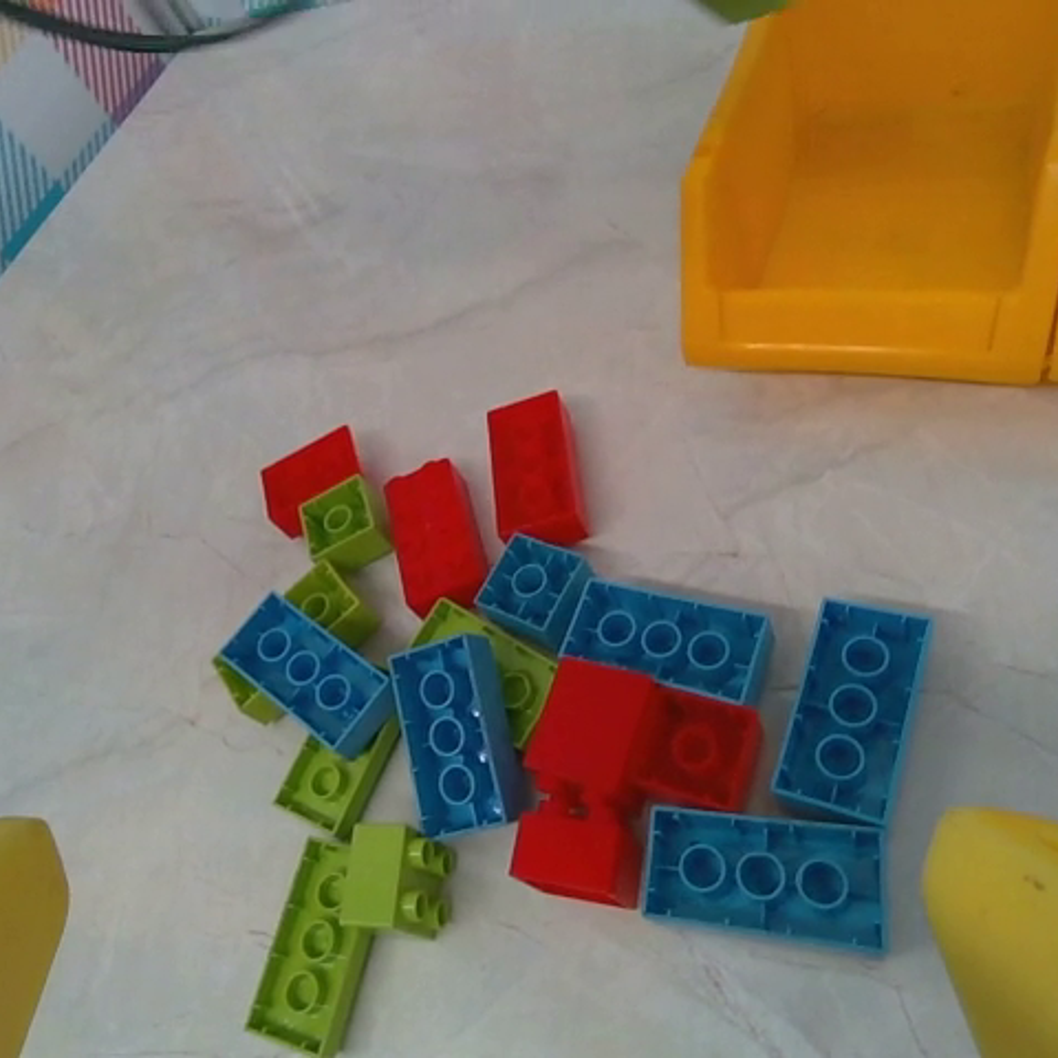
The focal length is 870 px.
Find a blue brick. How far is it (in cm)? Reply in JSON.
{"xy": [783, 880], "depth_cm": 23.5}
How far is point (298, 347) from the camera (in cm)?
48.1
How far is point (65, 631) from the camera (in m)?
0.44
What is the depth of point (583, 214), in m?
0.44
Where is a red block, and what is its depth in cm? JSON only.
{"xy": [538, 494], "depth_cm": 33.7}
